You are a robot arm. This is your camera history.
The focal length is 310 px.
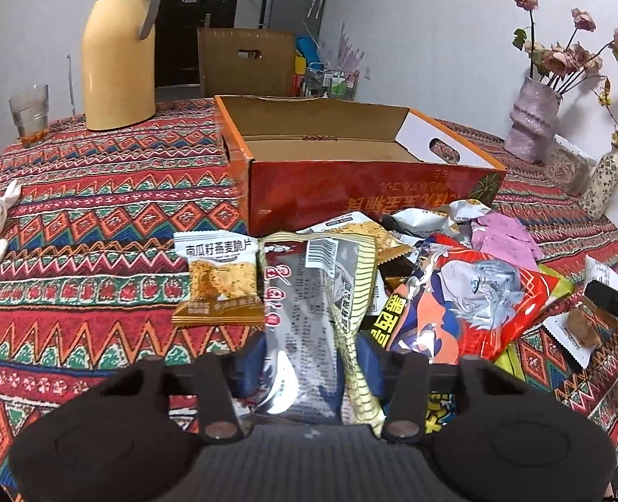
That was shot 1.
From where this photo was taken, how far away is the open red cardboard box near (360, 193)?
10.4 inches.
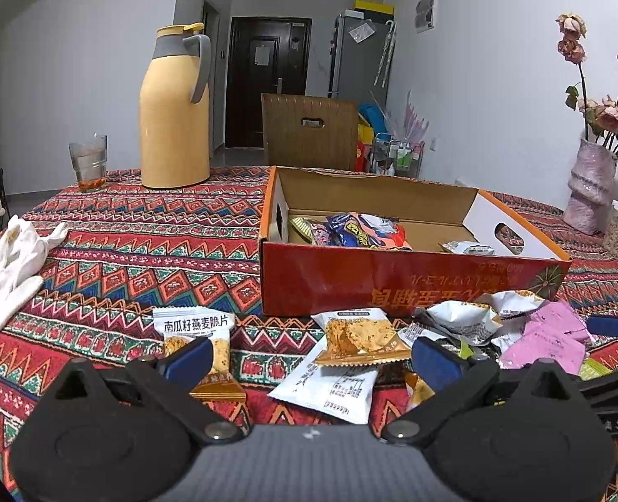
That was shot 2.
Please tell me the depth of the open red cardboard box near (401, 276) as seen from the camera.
It's about 9.4 inches away.
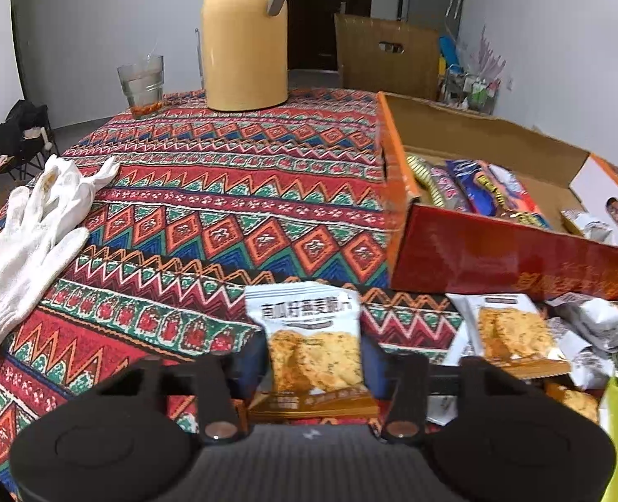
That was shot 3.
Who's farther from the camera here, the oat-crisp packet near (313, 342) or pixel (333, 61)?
My answer is pixel (333, 61).
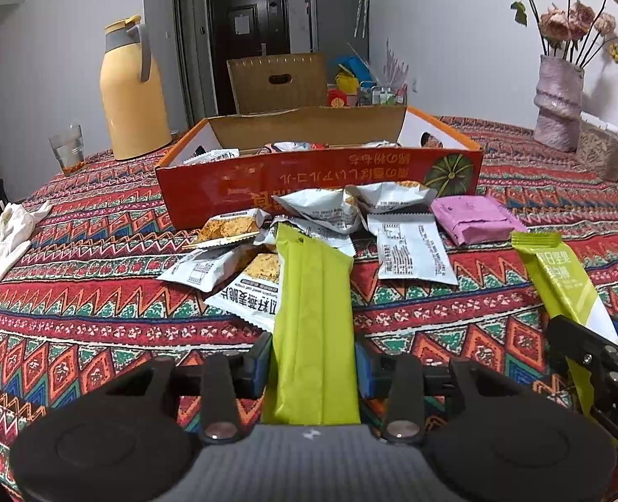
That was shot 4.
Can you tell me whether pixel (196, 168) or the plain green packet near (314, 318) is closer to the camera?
The plain green packet near (314, 318) is nearer the lens.
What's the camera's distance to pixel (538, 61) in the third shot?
It's roughly 41.9 inches from the lens.
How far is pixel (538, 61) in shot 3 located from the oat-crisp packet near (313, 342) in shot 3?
~72.1 inches
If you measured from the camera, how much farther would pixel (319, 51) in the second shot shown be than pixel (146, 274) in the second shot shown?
Looks like 144.7 inches.
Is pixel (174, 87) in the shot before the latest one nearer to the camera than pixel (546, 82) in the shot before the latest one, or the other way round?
Pixel (546, 82) in the shot before the latest one is closer.
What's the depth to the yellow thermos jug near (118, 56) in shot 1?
It's 14.2 inches away.
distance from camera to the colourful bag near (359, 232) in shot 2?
12.6 inches from the camera.
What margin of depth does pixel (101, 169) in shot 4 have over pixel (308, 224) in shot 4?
Just about 11.0 inches.
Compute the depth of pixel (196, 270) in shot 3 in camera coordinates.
About 8.1 inches.
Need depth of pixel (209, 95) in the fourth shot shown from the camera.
Roughly 156.3 inches.
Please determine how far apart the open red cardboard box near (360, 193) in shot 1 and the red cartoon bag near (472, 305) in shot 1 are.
Around 5.9 inches.
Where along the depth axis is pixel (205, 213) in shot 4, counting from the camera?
Roughly 11.5 inches.
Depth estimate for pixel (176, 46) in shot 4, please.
106.0 inches, roughly.
